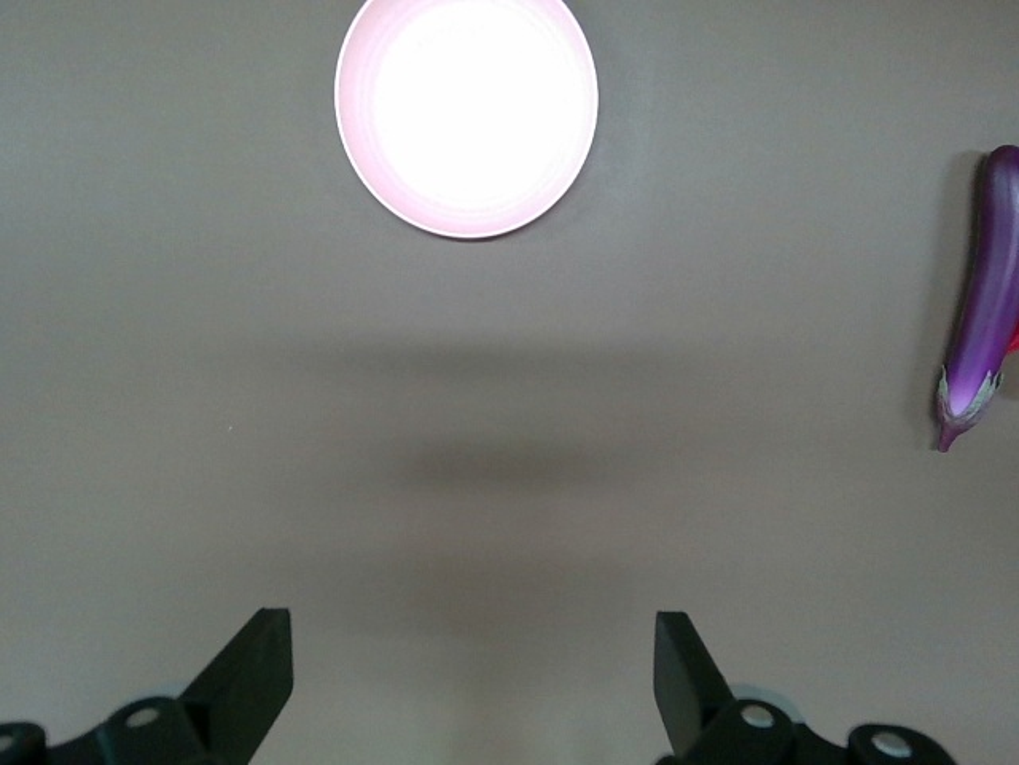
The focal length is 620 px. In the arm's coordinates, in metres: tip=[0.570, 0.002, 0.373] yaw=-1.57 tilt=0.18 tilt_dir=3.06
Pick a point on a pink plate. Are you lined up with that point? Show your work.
Pink plate: pixel (467, 112)
Spot straight below the gripper: (508, 342)
Error right in the picture ≈ -0.028 m
Error up in the picture ≈ 0.184 m
Picture right, in the arm's axes = (cos(yaw), sin(yaw)) = (cos(-1.57), sin(-1.57)) = (0.001, -1.000)
Picture up, in the arm's axes = (-sin(yaw), cos(yaw)) = (1.000, 0.001)
Move = error right * picture right + error up * picture up = -0.028 * (0.001, -1.000) + 0.184 * (1.000, 0.001) = (0.184, 0.028) m
Target = tip + move = (0.570, 0.002) + (0.184, 0.028) = (0.754, 0.030) m
Length of the move = sqrt(0.184^2 + 0.028^2) = 0.186 m
Lined up (within 0.02 m)? 0.186 >= 0.02, so no
